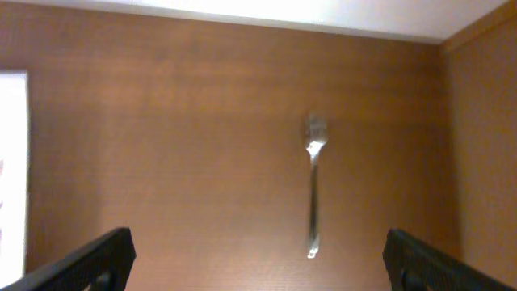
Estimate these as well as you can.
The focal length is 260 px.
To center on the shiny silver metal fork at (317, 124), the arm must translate right.
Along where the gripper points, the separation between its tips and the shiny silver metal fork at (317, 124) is 29.9 cm.
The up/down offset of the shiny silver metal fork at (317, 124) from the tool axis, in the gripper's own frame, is 6.5 cm down.
